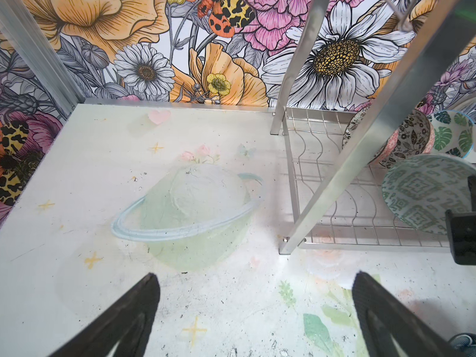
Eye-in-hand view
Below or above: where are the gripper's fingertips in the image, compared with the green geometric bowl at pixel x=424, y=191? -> below
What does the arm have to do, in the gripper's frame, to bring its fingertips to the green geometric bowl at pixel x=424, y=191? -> 25.7 cm right, 7.3 cm down, 19.5 cm forward
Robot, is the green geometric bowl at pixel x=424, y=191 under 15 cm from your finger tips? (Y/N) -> N
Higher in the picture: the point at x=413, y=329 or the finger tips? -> the finger tips
